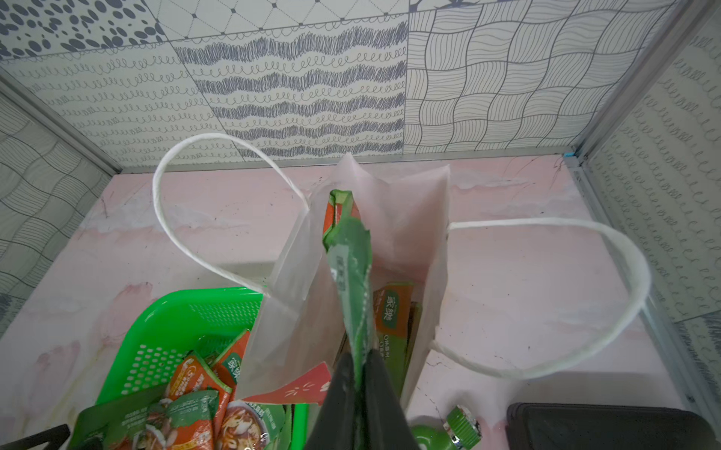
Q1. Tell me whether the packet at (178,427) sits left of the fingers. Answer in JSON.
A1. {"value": true}

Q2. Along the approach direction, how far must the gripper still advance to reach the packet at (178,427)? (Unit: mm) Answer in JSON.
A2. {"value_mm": 104}

